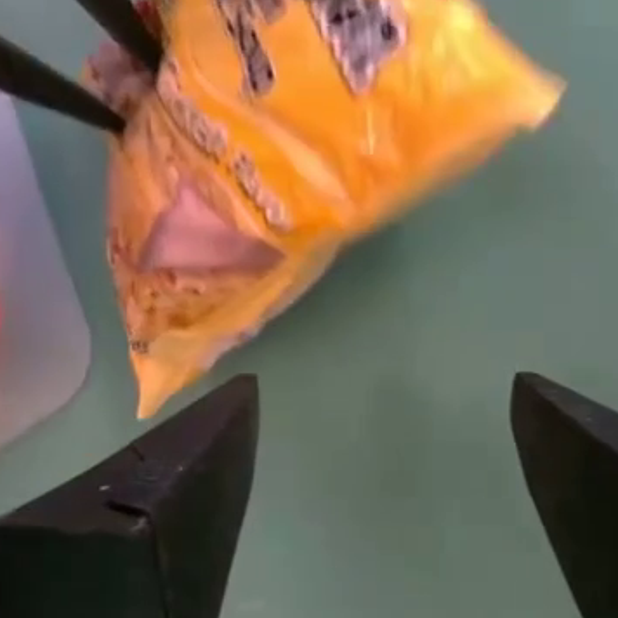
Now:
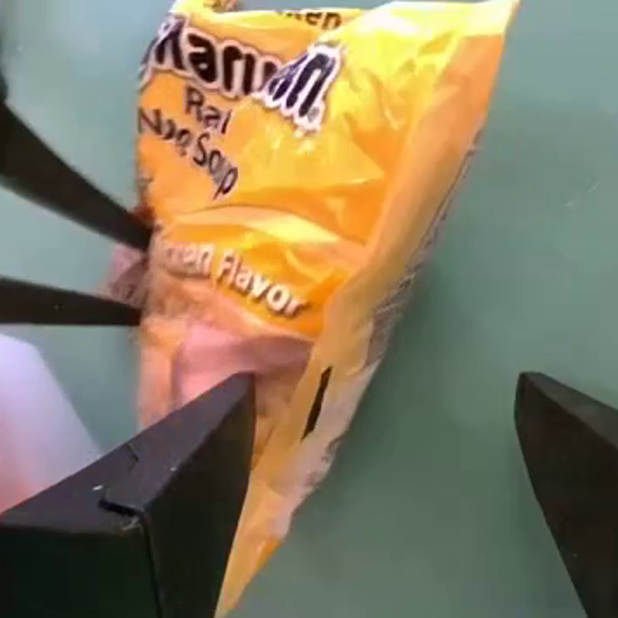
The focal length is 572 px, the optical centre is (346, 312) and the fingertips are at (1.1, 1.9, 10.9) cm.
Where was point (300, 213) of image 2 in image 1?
[319, 155]
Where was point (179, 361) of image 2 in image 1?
[164, 222]
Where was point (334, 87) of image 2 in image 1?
[389, 67]
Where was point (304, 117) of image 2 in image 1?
[353, 74]
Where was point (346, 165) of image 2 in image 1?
[374, 140]
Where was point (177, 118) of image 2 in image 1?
out of view
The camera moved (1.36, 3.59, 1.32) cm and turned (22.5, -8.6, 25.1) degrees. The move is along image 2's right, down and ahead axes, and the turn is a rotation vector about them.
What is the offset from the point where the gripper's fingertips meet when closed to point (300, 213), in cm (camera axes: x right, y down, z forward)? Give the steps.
Same point in image 1: (319, 155)
Lens distortion: small
With the camera's turn undone = (319, 155) rotated by (-22.5, 8.6, -25.1) degrees = (389, 384)
Shift in y = 384 − 213 = 171 px
Pixels from centre = 384 − 312 = 72 px
Depth = (focal length × move down − pixels from centre × move ahead) / shift = (572 × 3.59 − 72 × 1.32) / 171 = (2053.48 − 95.04) / 171 = 1958.44 / 171 = 11.5 cm
Right of the camera = (x − centre x) × depth / focal length = (300 − 346) × 11.5 / 572 = -0.9 cm
Down from the camera = (y − centre y) × depth / focal length = (213 − 312) × 11.5 / 572 = -2.0 cm
From the fingertips = (right, down, depth) − fingertips = (-0.9, -2.0, 11.5) − (1.1, 1.9, 10.9) = (-2.0, -3.9, 0.6) cm
Would the fingertips close on that exact spot? no
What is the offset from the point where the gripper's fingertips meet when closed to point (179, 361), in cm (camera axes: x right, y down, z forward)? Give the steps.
Same point in image 1: (164, 222)
Lens distortion: small
With the camera's turn undone = (164, 222) rotated by (-22.5, 8.6, -25.1) degrees = (277, 511)
Shift in y = 511 − 361 = 150 px
Pixels from centre = 511 − 312 = 199 px
Depth = (focal length × move down − pixels from centre × move ahead) / shift = (572 × 3.59 − 199 × 1.32) / 150 = (2053.48 − 262.68) / 150 = 1790.8 / 150 = 11.9 cm
Right of the camera = (x − centre x) × depth / focal length = (179 − 346) × 11.9 / 572 = -3.5 cm
Down from the camera = (y − centre y) × depth / focal length = (361 − 312) × 11.9 / 572 = 1.0 cm
From the fingertips = (right, down, depth) − fingertips = (-3.5, 1.0, 11.9) − (1.1, 1.9, 10.9) = (-4.6, -0.9, 1.0) cm
Would the fingertips close on that exact spot? maybe
